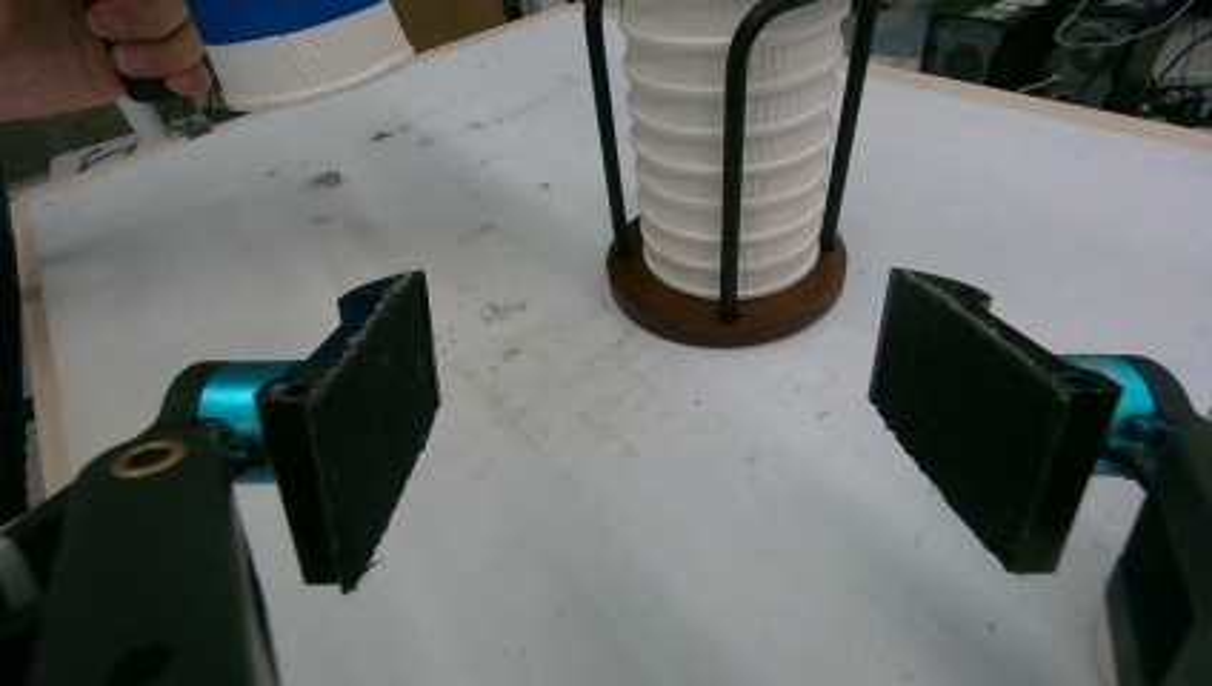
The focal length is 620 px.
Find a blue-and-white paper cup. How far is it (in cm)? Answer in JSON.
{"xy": [292, 50], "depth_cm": 22.2}
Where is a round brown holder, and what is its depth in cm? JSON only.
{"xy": [670, 312], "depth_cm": 25.5}
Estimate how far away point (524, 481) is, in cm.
21.5
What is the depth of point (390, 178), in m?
0.406
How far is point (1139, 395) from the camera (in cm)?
7.6
